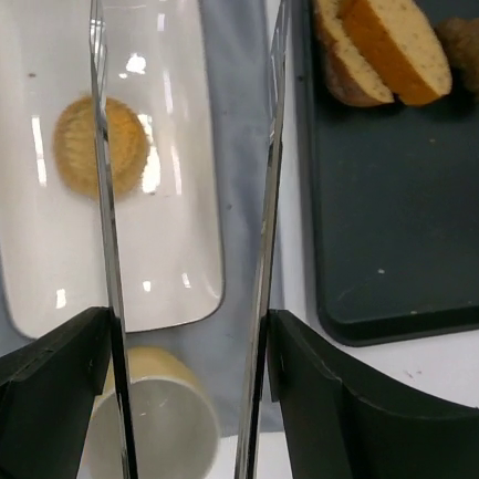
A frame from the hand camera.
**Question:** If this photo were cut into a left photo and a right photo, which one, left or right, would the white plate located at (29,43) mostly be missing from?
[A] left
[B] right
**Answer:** [B] right

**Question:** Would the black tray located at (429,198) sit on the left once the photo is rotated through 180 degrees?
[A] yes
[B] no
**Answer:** [A] yes

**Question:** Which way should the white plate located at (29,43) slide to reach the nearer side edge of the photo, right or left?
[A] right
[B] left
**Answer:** [B] left

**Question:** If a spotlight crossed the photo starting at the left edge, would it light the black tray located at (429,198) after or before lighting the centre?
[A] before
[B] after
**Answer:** [B] after

